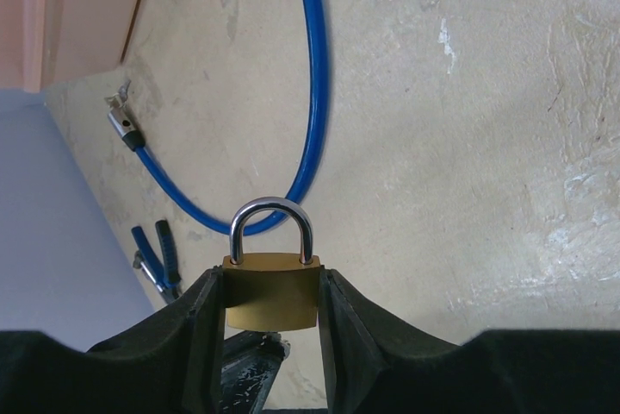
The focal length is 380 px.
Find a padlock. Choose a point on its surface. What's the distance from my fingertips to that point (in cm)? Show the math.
Where the fingertips would meet: pixel (273, 278), depth ≈ 14.8 cm
Padlock: pixel (270, 279), depth ≈ 13.8 cm
Forward = object depth - fingertip depth = 13.8 - 14.8 = -1.0 cm
Right of the fingertips ≈ -0.1 cm
Down from the fingertips ≈ -0.1 cm
Straight-line distance = √(forward² + right² + down²) = √((-1.0)² + (-0.1)² + (-0.1)²) = 1.0 cm
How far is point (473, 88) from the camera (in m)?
0.214
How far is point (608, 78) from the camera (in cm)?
17.3
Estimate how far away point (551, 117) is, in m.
0.193
